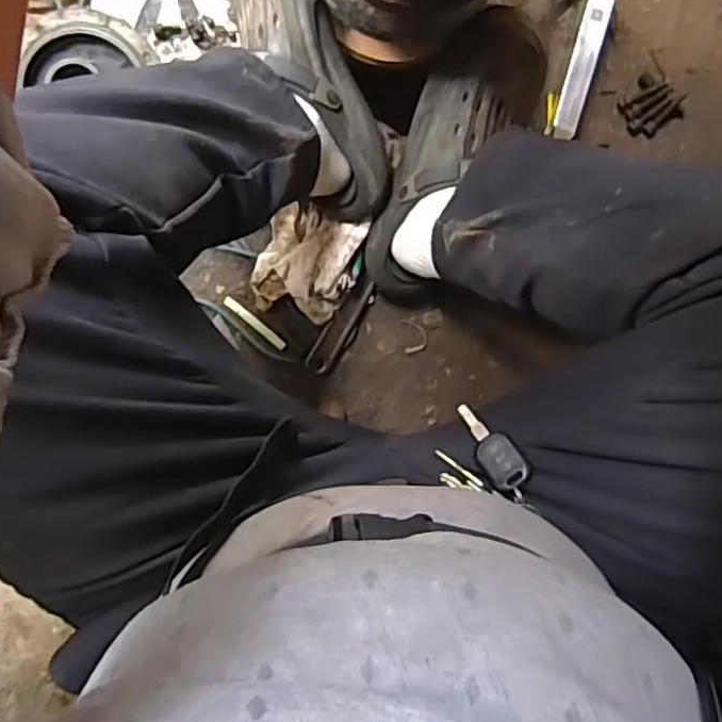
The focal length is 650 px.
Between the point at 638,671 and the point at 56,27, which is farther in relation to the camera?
the point at 56,27

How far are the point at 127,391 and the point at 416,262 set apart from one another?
390 mm

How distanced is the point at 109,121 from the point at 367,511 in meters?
0.28

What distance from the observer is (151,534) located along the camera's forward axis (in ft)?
1.27

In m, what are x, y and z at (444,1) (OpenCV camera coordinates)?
(0.064, -0.279, 0.485)

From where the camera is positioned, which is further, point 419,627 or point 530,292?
point 530,292

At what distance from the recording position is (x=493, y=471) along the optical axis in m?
0.44

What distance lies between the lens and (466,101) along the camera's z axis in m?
0.60

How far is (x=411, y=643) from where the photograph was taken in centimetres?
26.8

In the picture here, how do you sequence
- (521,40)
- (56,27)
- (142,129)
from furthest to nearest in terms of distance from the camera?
(56,27) > (521,40) > (142,129)

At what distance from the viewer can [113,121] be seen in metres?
0.39

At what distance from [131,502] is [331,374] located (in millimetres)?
413

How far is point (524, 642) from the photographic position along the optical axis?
10.87 inches

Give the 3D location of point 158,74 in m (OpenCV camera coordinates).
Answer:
(-0.156, -0.223, 0.485)

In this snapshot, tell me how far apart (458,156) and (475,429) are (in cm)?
28.7

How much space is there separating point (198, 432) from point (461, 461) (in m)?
0.18

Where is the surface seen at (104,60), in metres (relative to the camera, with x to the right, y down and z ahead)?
(-0.278, -0.329, 0.681)

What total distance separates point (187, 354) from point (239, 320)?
1.220 feet

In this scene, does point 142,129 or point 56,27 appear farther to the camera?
point 56,27

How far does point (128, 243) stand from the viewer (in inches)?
13.96

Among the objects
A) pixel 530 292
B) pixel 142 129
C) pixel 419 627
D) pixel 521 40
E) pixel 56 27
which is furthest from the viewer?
pixel 56 27

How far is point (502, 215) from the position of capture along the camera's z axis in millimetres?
536

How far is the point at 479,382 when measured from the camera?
2.559ft
